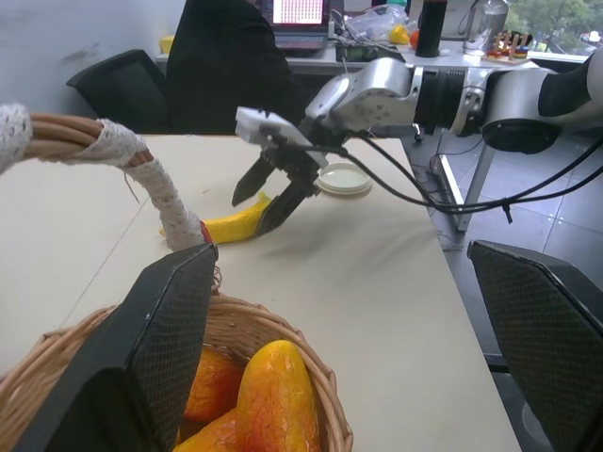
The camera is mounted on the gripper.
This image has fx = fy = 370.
Along the camera's viewing axis, the surface at x=56, y=295 is 38.9 cm out.
Measured from the camera, the surface at x=210, y=397 is 23.9 cm away.
The surface at x=432, y=43 is at a depth of 108.9 cm.
From the viewpoint of this photo, the surface at x=283, y=264 is 41.6 cm away.
In camera coordinates, the surface at x=353, y=53 has a depth of 116.2 cm.
The estimated depth of the surface at x=474, y=366 from the camera is 31.8 cm.
Relative to the camera, the surface at x=577, y=349 sits at a depth of 6.3 cm.
